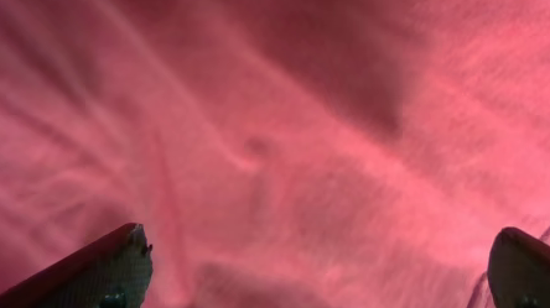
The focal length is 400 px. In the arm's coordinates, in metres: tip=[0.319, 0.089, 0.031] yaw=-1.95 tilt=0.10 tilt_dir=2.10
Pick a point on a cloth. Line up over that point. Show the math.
Cloth: pixel (323, 89)
Where the gripper would land: (328, 140)
Offset right in the picture ≈ -0.001 m
Offset up in the picture ≈ 0.020 m
Picture right, in the arm's axes = (cos(yaw), sin(yaw)) = (cos(-1.95), sin(-1.95)) = (-0.370, -0.929)
Picture up, in the arm's axes = (-sin(yaw), cos(yaw)) = (0.929, -0.370)
Move = offset right × picture right + offset up × picture up = -0.001 × (-0.370, -0.929) + 0.020 × (0.929, -0.370) = (0.019, -0.006) m
Goal = tip + move = (0.319, 0.089) + (0.019, -0.006) = (0.338, 0.083) m
Length of the move = √(0.019² + (-0.006)²) = 0.01992 m
Already lined up (within 0.02 m)? 0.01992 < 0.02, so yes
